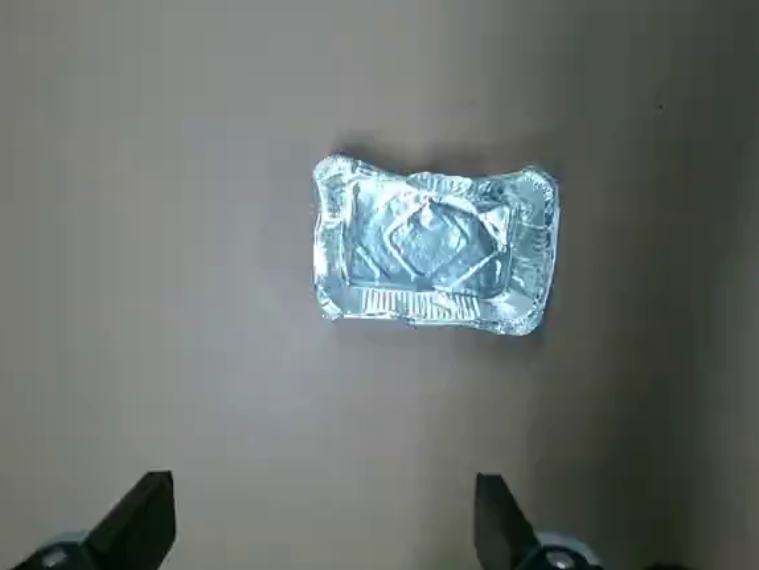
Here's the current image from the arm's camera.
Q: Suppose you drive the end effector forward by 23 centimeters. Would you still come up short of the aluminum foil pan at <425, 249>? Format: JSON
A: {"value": true}
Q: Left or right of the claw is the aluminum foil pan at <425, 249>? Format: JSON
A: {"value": "right"}
